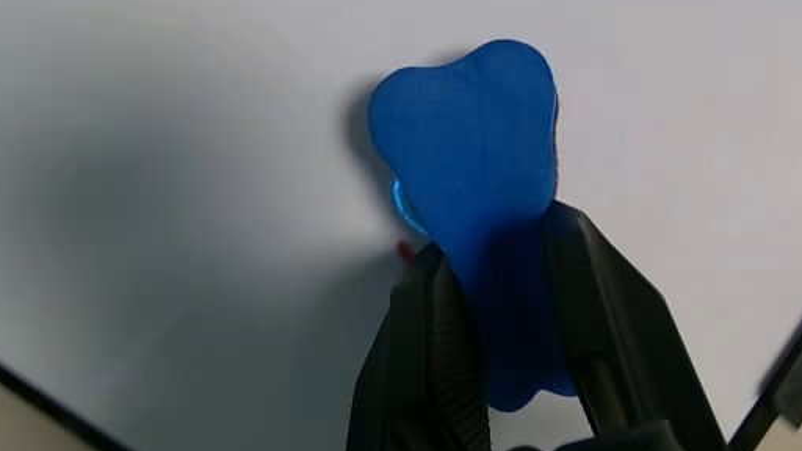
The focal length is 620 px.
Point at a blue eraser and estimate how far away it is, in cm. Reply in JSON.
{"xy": [473, 171], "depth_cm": 12.9}
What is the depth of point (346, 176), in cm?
16.1
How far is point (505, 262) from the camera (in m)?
0.13
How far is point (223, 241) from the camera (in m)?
0.17
